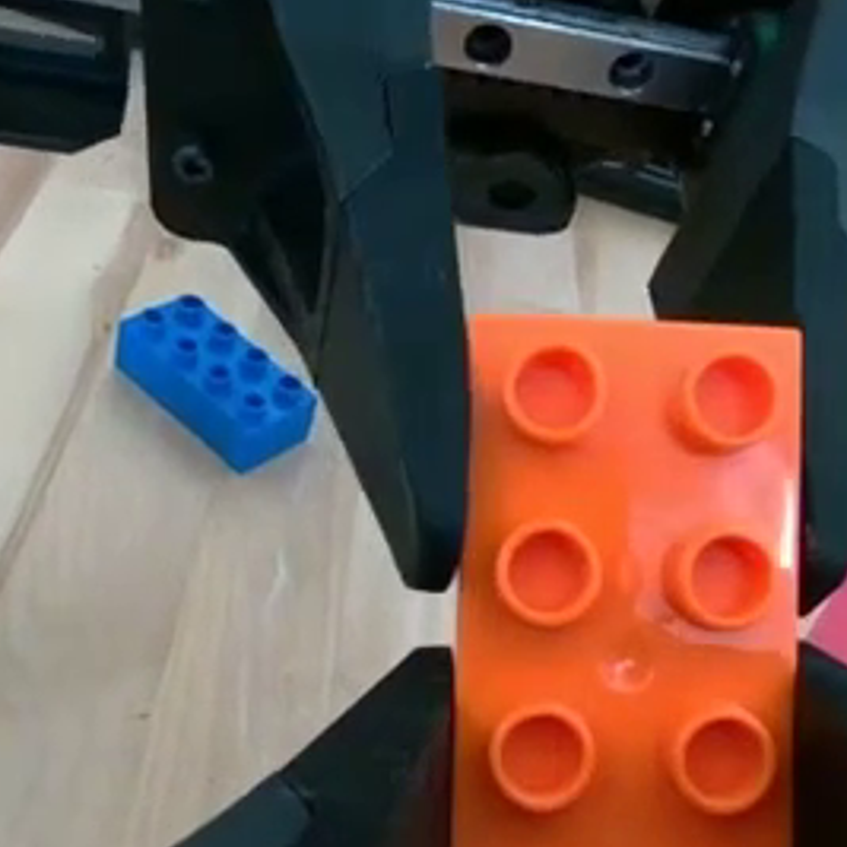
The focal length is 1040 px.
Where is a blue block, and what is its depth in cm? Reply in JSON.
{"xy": [207, 375], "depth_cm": 32.2}
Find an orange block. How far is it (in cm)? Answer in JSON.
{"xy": [632, 525], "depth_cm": 9.5}
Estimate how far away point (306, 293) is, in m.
0.100
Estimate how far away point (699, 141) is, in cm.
13.8
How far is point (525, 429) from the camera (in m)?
0.094
